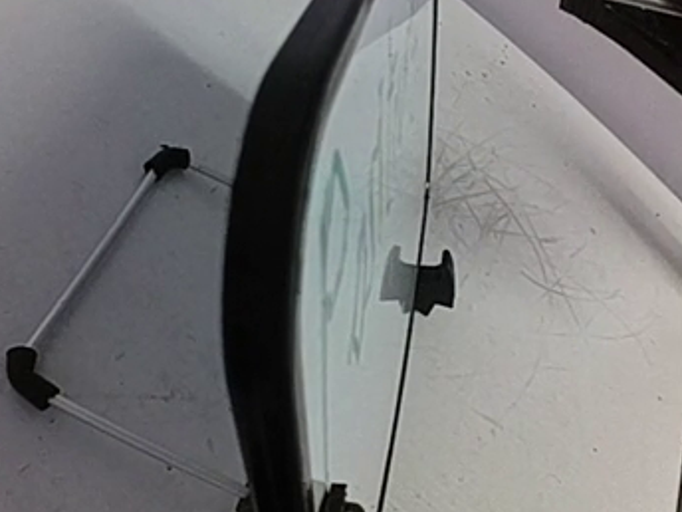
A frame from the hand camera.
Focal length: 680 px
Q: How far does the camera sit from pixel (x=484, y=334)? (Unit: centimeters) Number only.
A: 38.9
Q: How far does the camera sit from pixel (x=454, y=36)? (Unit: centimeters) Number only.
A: 63.1
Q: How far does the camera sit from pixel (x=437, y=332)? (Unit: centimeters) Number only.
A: 37.0
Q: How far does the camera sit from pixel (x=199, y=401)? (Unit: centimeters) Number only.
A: 27.0
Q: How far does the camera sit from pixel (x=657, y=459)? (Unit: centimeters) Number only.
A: 40.5
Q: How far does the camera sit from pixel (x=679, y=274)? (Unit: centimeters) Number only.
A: 58.7
